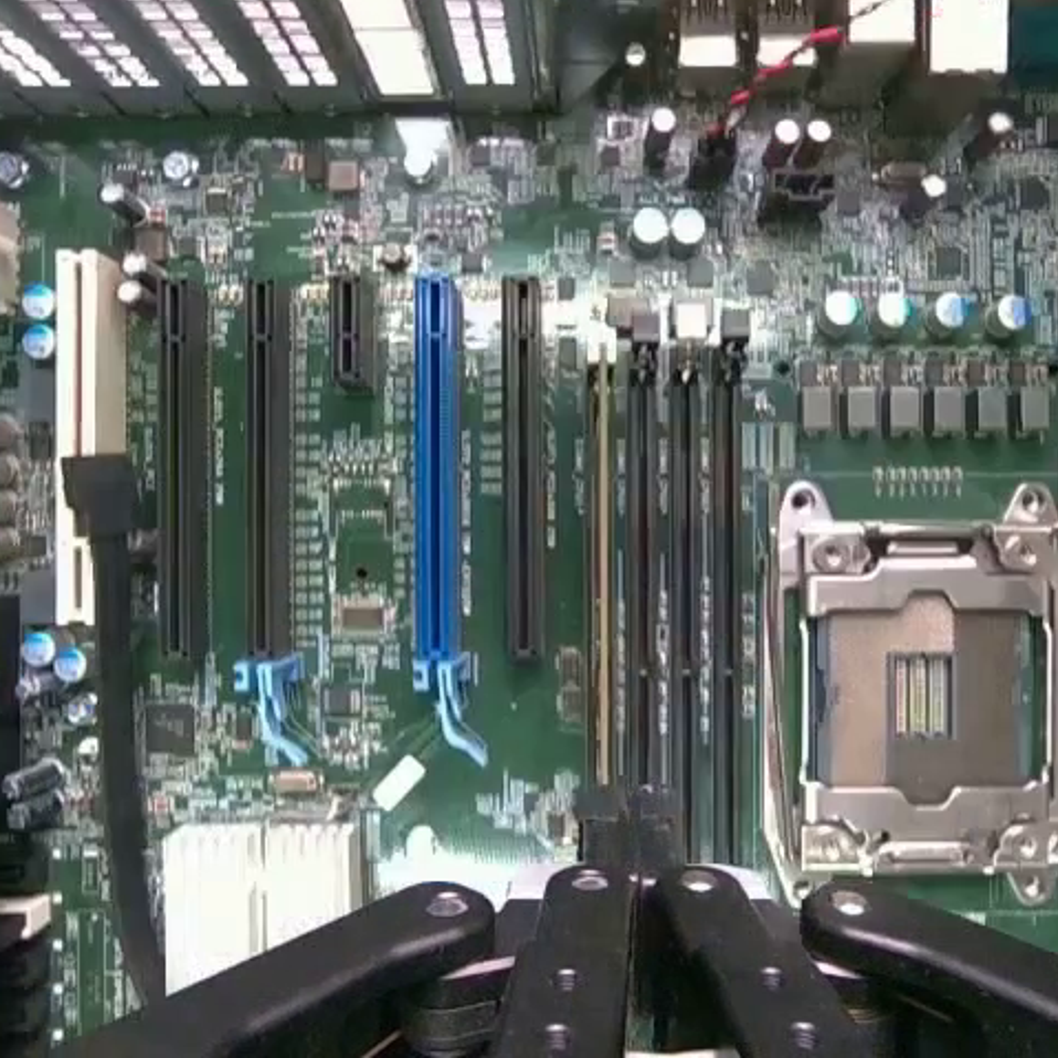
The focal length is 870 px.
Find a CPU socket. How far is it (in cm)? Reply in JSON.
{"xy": [922, 696], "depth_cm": 20.8}
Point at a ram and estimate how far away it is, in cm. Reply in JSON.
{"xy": [599, 573], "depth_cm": 20.9}
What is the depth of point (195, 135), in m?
0.211
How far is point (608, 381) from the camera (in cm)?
20.6
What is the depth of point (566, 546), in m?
0.210
